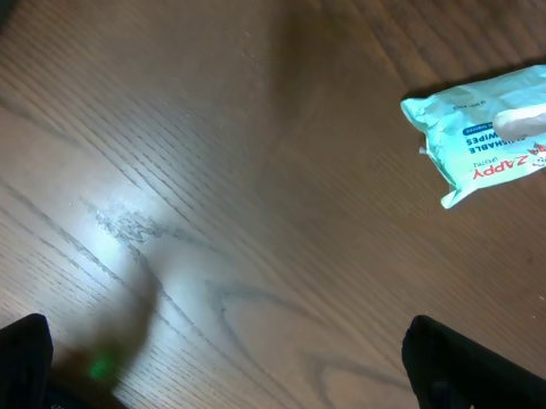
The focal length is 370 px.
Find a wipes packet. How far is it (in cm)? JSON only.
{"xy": [503, 124], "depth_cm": 23.8}
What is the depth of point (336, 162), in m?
0.281
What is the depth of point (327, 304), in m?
0.314
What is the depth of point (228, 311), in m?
0.318
